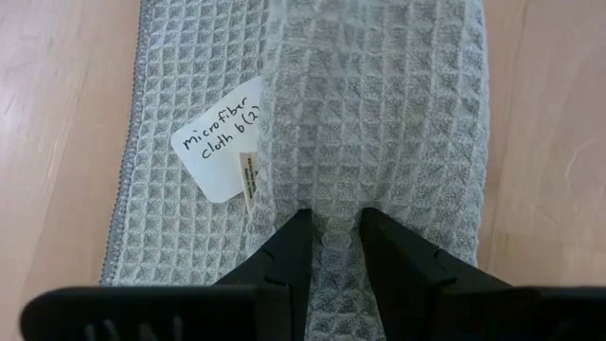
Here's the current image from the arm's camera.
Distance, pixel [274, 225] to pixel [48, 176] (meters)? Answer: The direct distance between pixel [274, 225] and pixel [48, 176] works out to 0.109 m.
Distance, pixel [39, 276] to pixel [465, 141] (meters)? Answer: The direct distance between pixel [39, 276] and pixel [465, 141] works out to 0.178 m.
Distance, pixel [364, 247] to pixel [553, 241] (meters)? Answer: The direct distance between pixel [364, 247] and pixel [553, 241] works out to 0.062 m.
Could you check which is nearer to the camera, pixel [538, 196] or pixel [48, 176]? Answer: Measured from the camera, the closer of pixel [538, 196] and pixel [48, 176] is pixel [538, 196].
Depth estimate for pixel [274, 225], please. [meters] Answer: Relative to the camera, pixel [274, 225] sits at a depth of 0.108 m.
